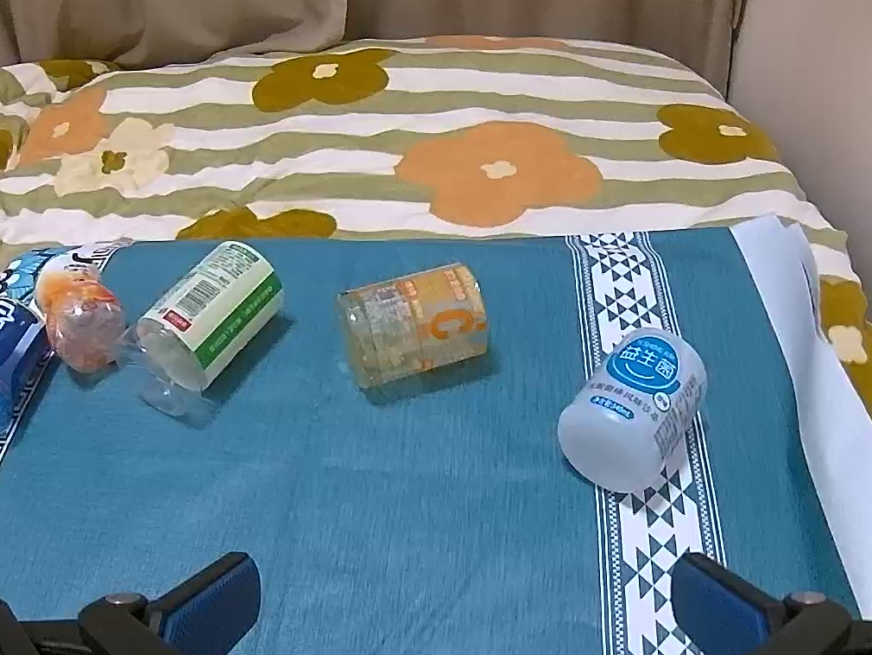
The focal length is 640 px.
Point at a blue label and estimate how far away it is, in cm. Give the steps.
Location: (645, 364)
Opposite edges: (606, 364), (678, 364)
Span in the image = 678 - 606 = 72 px
Real span ≈ 3.9 cm
Depth = focal length × real span / span in the image = 640 × 3.9 / 72 = 34.7 cm
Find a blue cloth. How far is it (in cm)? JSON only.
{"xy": [419, 528], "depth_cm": 33.8}
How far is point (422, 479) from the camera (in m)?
0.36
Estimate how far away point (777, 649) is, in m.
0.07
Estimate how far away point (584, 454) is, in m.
0.34
